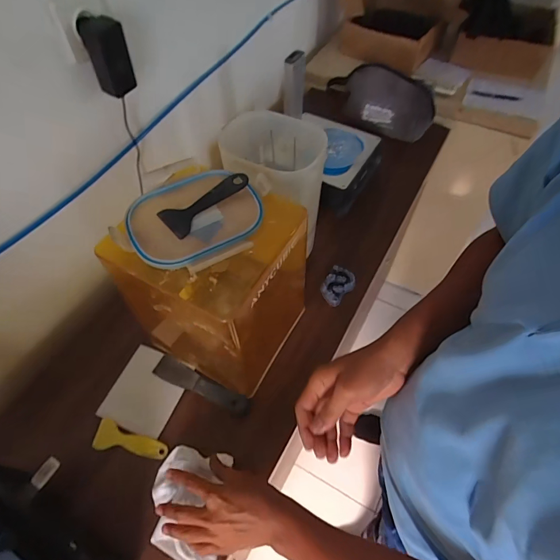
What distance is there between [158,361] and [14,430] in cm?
25.1

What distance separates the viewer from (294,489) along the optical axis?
129.1 cm

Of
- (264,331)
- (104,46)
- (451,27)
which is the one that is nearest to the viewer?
(104,46)

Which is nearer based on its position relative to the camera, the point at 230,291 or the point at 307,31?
the point at 230,291

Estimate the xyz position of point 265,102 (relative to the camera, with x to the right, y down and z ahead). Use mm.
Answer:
(-48, -578, 1190)

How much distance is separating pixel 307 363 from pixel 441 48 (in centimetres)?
115.2

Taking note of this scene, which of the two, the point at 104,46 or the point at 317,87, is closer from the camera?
the point at 104,46

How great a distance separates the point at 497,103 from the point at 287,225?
0.914 meters

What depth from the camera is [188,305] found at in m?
0.435

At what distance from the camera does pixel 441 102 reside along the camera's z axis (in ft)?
3.422

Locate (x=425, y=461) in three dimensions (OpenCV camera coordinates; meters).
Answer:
(0.142, 0.176, 0.355)

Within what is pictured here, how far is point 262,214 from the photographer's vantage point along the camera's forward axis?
1.620 feet

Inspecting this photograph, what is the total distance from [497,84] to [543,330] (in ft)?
3.709

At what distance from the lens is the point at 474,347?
314 millimetres

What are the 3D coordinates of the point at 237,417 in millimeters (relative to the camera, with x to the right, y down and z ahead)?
(-74, 239, 634)

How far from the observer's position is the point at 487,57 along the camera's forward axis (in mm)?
1124

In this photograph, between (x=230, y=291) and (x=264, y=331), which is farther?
(x=264, y=331)

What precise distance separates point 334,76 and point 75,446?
1.202m

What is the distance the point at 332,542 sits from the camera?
1.357ft

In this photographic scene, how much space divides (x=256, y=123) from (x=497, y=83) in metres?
0.837

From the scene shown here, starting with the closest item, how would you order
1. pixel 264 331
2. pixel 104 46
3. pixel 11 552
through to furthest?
pixel 11 552
pixel 104 46
pixel 264 331

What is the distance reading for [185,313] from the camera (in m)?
0.459

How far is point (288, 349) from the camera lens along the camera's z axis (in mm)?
698
